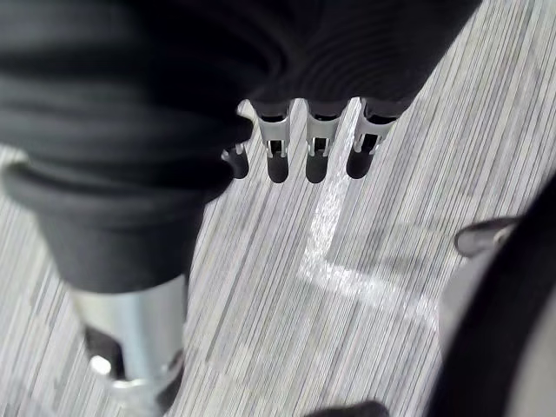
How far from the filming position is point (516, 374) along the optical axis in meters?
0.173

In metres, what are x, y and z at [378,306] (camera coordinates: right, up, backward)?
(0.208, -0.170, -0.509)

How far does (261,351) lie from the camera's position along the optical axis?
56.6 centimetres

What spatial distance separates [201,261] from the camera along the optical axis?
64.9 centimetres

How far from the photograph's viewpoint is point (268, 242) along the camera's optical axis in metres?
0.603

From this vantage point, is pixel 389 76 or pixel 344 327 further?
pixel 344 327

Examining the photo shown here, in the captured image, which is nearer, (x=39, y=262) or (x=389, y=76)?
(x=389, y=76)

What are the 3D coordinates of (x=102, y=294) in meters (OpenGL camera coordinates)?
(-0.036, -0.016, -0.057)

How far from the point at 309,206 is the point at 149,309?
1.808 ft

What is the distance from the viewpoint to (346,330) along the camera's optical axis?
1.708ft

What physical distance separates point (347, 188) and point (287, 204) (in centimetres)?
14.1

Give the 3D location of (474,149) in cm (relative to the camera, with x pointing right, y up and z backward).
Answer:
(40.9, 13.8, -52.5)

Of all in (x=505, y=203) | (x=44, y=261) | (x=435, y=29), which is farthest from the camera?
(x=44, y=261)

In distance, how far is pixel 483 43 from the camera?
54.9cm

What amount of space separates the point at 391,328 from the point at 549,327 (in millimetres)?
355

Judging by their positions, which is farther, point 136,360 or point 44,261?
point 44,261

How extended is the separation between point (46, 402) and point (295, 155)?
98.7 centimetres

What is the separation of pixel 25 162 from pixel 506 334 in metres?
0.280

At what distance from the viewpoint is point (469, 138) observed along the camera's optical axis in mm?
531

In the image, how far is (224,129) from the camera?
0.058 m

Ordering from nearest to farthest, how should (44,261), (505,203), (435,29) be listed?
1. (435,29)
2. (505,203)
3. (44,261)

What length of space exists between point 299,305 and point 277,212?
212 mm

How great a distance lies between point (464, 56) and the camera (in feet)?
1.831
